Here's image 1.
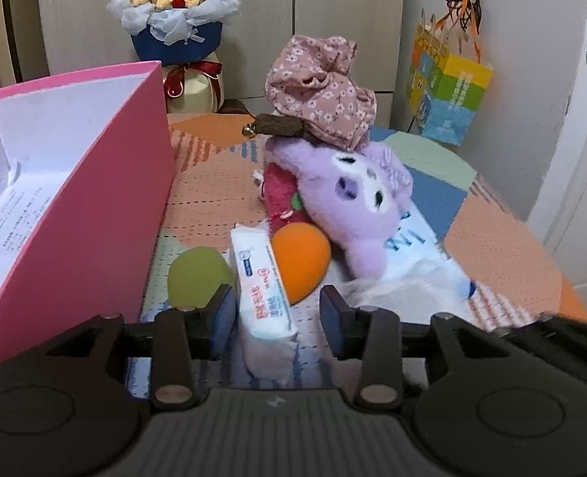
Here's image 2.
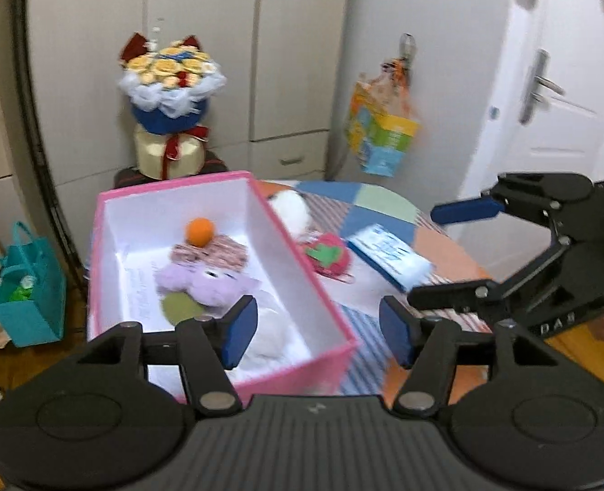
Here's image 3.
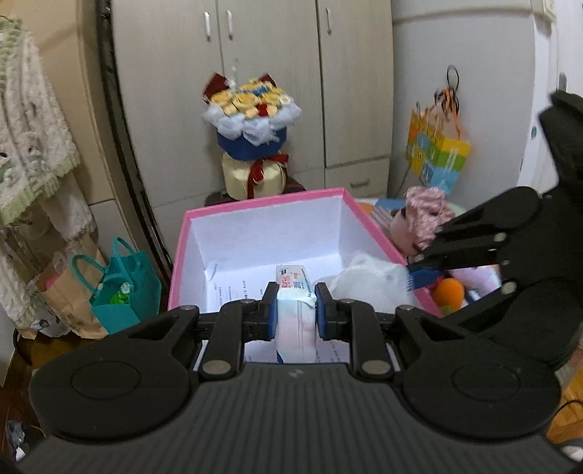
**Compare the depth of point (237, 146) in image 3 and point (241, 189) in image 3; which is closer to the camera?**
point (237, 146) in image 3

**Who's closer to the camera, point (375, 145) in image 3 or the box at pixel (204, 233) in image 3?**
the box at pixel (204, 233) in image 3

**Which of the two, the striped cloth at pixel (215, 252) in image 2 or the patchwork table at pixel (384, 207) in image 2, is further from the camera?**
the patchwork table

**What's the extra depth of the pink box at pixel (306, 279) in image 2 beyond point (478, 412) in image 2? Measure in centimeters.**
27.1 centimetres

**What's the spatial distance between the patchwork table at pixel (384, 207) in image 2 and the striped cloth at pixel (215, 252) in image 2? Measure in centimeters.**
34.8 centimetres

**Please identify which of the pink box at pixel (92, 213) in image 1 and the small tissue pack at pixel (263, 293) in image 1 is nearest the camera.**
the pink box

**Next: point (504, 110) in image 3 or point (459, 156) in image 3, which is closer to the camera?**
point (504, 110) in image 3

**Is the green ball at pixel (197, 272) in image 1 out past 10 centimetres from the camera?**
yes

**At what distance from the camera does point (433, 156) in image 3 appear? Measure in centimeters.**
75.7 centimetres

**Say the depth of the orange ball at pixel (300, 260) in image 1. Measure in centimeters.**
20.6 centimetres

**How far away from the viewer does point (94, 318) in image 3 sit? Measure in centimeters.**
75.7 centimetres

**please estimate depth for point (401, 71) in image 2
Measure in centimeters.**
84.5 centimetres

